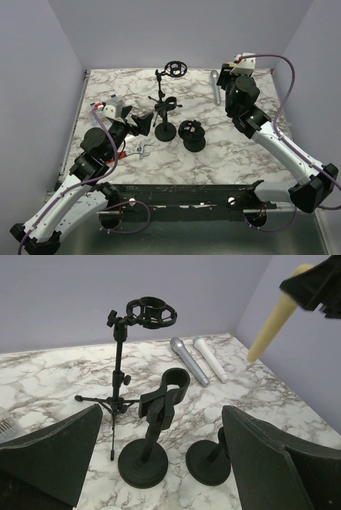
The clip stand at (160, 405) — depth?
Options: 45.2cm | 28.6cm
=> 28.6cm
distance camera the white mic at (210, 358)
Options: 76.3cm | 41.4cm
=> 76.3cm
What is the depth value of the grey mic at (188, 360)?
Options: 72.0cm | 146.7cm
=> 72.0cm
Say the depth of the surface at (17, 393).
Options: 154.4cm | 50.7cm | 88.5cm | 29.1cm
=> 50.7cm
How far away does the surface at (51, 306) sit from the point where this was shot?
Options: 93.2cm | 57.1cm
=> 57.1cm
